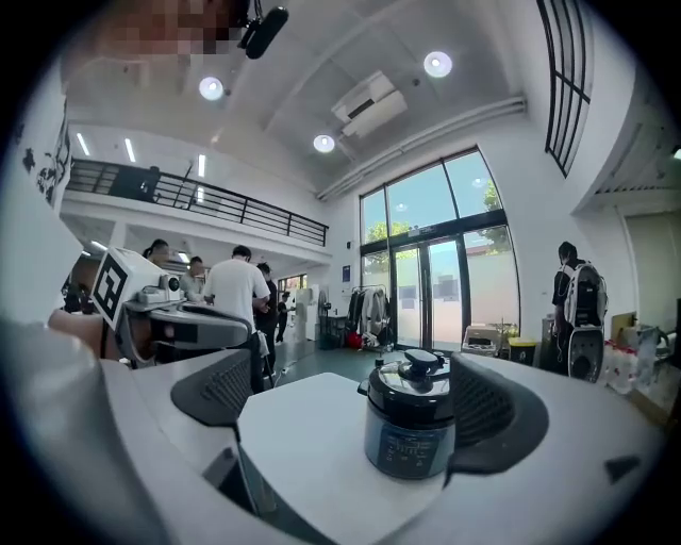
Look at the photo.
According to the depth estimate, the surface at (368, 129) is 3.6 m from the camera.
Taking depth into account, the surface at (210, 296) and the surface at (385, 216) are 4.8 m apart.
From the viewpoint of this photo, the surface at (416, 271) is 3.9 m away.
